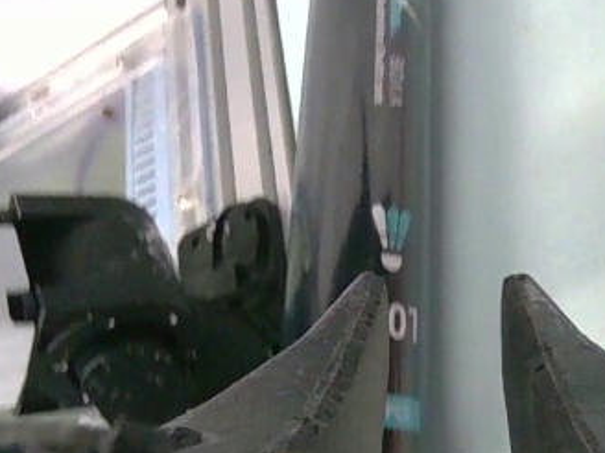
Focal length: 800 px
Prompt: Is pixel (34, 102) further away from the camera than pixel (556, 131)?
1: Yes
2: No
Response: 1

Prompt: Is pixel (181, 389) further away from the camera than pixel (471, 164)?
1: No
2: Yes
Response: 1

Prompt: Is pixel (360, 87) further away from the camera than pixel (316, 429)?
1: Yes
2: No
Response: 1

Prompt: Work out how far pixel (515, 212) is from the camera's viewpoint.
1: 37.6 centimeters
2: 24.2 centimeters
Response: 1

